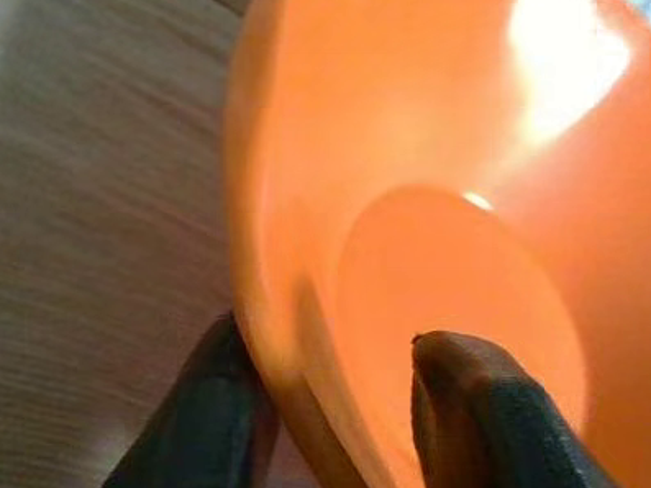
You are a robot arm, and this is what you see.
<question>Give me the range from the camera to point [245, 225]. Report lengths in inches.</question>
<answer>3.3 in</answer>
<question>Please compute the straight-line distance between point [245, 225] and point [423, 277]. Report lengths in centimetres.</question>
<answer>9.7 cm</answer>
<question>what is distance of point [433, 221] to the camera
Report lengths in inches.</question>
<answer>7.4 in</answer>
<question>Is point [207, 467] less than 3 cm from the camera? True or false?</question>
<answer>false</answer>
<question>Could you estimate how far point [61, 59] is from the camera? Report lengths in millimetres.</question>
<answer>142 mm</answer>
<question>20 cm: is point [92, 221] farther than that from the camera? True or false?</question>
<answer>false</answer>
